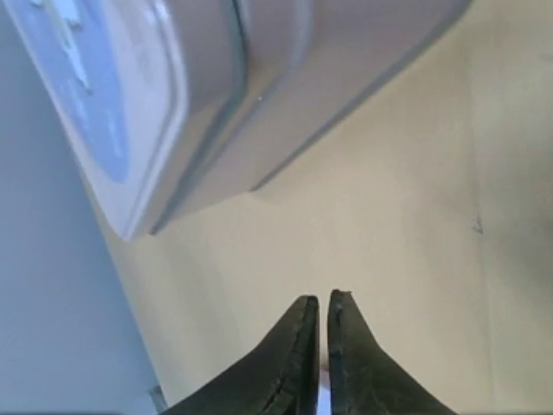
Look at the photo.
Query: I'd like the distance from the camera to the spot at pixel (177, 5). Report lengths in mm. Return JSON.
Result: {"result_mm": 105}
Query: As seen in the photo, which lies farther from the camera: the spot at pixel (325, 19) or the spot at pixel (245, 398)? Return JSON.
Result: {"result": "spot at pixel (325, 19)"}
Query: Depth-wise, how much farther is the spot at pixel (99, 41) than the spot at pixel (314, 365)? Report lengths in mm. Return JSON.
Result: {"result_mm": 54}
Query: hey which is further back, the spot at pixel (27, 140) or the spot at pixel (173, 32)
Return JSON.
Result: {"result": "spot at pixel (27, 140)"}
